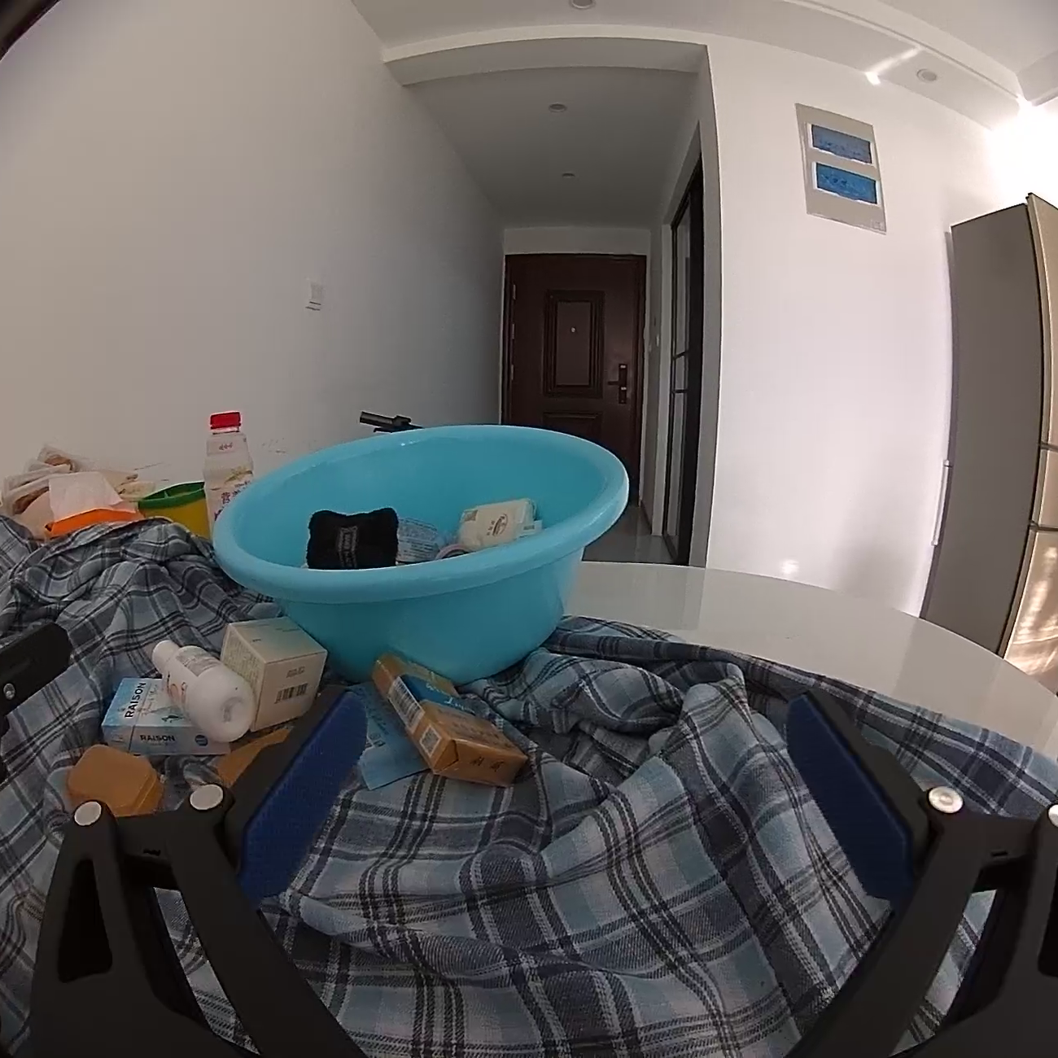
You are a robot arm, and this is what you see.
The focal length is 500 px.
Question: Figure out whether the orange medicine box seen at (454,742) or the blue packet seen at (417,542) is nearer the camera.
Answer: The orange medicine box

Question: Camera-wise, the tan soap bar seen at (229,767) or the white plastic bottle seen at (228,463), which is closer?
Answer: The tan soap bar

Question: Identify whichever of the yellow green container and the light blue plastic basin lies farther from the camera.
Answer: The yellow green container

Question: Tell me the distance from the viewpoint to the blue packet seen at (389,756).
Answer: 22.7 centimeters

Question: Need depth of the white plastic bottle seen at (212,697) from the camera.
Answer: 19.5 centimeters

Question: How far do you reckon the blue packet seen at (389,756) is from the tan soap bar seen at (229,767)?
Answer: 9.0 centimeters

